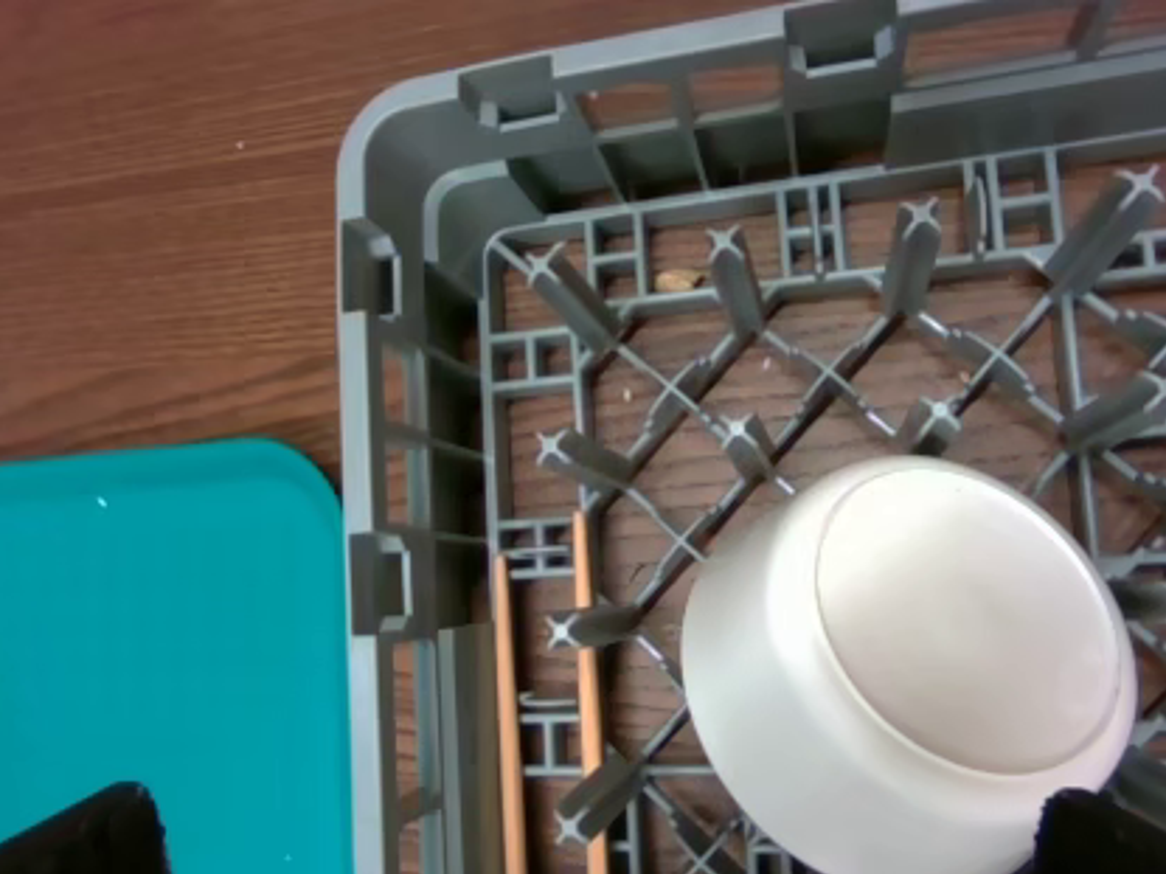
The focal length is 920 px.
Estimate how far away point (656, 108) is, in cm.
28.9
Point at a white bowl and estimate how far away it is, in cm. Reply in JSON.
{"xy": [906, 650], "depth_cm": 21.4}
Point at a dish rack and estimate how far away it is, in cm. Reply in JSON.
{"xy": [858, 158], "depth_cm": 31.6}
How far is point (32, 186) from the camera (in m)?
0.44
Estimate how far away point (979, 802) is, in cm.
20.2
